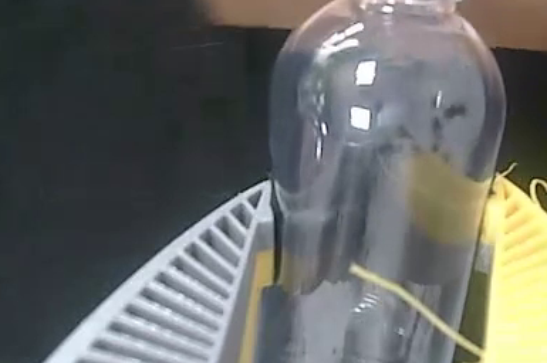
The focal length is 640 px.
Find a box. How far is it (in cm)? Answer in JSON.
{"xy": [524, 13], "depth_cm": 16.9}
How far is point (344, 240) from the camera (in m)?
0.11
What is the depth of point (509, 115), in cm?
19.5
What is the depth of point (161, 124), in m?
0.19
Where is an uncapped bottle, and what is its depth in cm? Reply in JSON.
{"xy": [391, 64], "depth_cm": 10.5}
